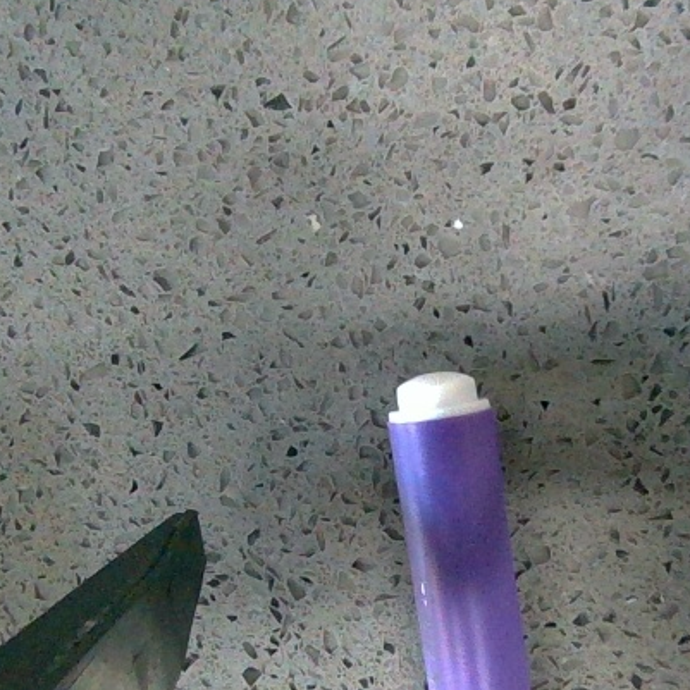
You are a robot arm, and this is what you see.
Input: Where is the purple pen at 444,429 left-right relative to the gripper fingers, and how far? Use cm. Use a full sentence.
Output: With respect to the gripper tips, the lateral displacement of the purple pen at 444,429 is 0.4 cm to the left.
